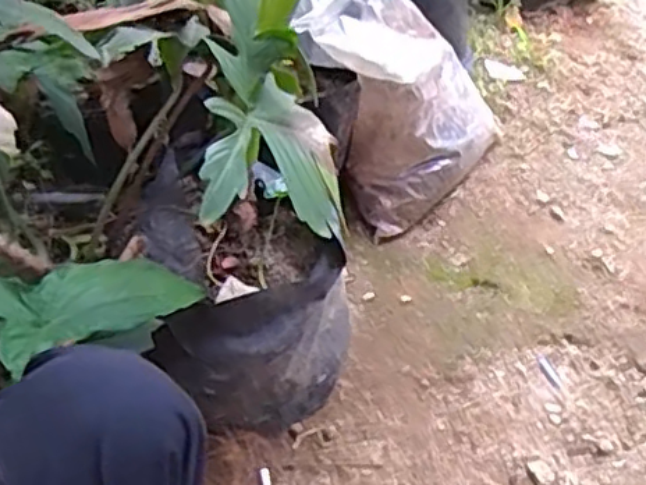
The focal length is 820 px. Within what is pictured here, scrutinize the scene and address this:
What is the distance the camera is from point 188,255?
88.0 cm

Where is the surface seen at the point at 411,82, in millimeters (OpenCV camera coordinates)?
(116, -209, 1067)

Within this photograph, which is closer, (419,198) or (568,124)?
(419,198)

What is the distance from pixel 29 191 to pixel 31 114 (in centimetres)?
14.3

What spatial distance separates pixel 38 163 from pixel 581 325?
76.3 cm

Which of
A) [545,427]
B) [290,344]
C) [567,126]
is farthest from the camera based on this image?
[567,126]

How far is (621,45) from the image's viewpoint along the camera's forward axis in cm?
149.9

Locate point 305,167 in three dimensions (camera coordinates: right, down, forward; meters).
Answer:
(-0.015, -0.062, 0.682)

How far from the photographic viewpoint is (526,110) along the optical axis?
1.354 m

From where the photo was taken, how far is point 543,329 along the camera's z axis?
103.9 cm

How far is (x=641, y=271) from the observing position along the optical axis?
1.125 m

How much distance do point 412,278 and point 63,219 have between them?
1.659ft

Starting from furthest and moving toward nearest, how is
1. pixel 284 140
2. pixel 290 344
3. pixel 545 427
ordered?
pixel 545 427, pixel 290 344, pixel 284 140

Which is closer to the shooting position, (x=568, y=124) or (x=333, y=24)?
(x=333, y=24)

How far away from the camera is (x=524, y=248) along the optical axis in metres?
1.134

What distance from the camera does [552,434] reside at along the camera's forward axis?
947 mm

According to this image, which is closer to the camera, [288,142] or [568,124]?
[288,142]

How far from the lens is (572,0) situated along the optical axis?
1.560 m

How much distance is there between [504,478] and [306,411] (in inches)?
9.19

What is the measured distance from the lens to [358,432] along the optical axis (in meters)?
0.943

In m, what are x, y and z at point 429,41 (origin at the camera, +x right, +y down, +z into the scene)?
(0.146, -0.275, 1.114)

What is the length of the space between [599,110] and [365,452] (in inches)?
30.06

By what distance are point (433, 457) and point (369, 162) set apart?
0.422 metres
